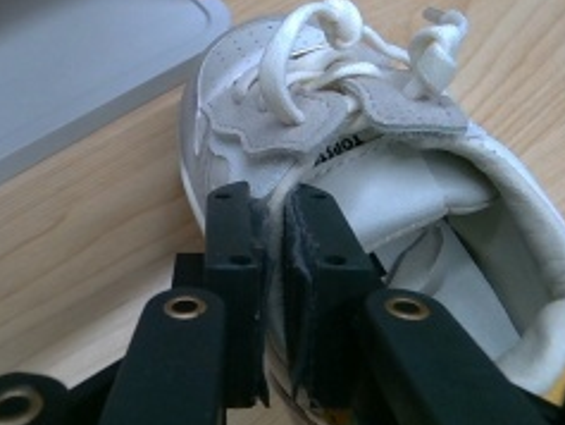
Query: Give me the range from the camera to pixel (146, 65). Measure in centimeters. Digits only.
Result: 21.6
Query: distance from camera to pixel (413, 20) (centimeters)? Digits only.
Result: 25.9
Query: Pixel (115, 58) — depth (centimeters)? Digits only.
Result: 21.7
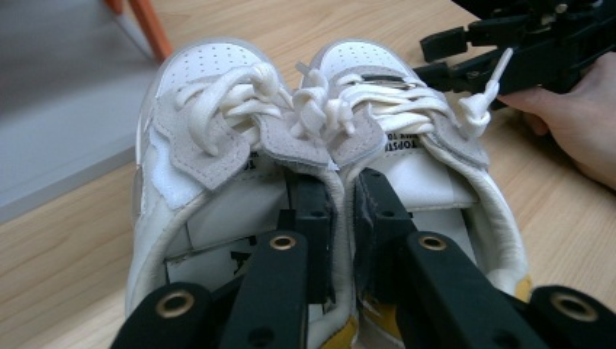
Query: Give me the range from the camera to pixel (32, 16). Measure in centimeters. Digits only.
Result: 25.6
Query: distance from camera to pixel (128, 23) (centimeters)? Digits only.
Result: 26.7
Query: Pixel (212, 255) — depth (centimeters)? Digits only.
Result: 9.7
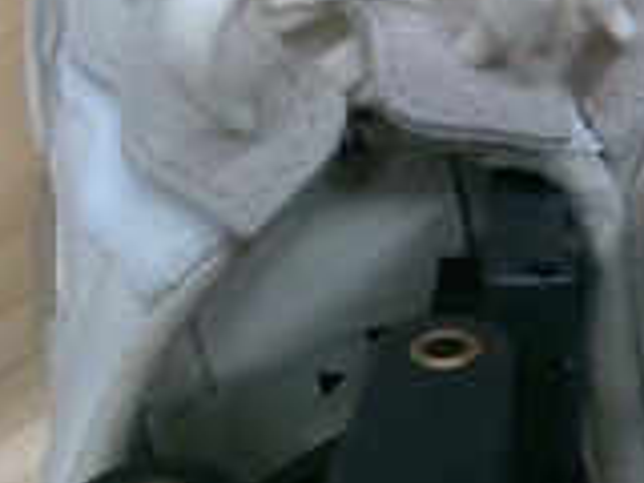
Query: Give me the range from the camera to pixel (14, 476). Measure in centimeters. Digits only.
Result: 15.0
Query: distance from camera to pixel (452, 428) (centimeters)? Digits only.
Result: 6.3
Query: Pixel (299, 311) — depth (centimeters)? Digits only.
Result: 10.0
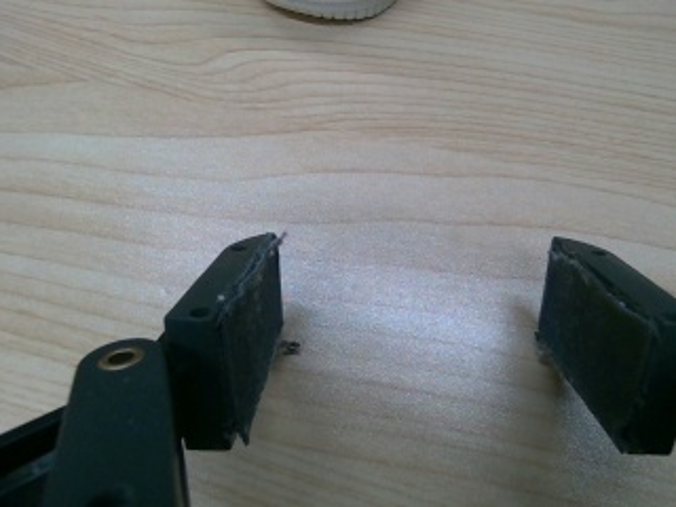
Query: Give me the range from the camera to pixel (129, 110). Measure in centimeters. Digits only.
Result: 14.5
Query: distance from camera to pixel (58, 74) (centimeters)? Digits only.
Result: 15.5
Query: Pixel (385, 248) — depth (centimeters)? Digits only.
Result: 11.7
